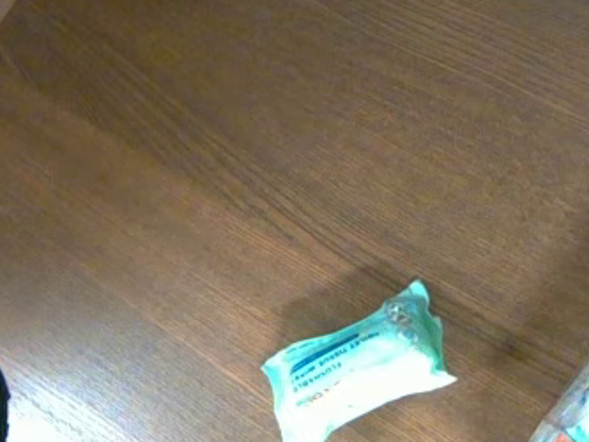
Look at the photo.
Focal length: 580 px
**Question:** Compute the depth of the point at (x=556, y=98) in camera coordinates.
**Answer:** 15.5 inches.

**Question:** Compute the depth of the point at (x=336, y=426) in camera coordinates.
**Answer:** 13.8 inches.

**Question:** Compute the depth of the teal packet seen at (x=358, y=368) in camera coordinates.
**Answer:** 13.4 inches.

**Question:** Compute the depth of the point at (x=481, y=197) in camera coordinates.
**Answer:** 15.4 inches.

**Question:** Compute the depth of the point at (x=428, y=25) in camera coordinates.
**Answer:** 16.9 inches.

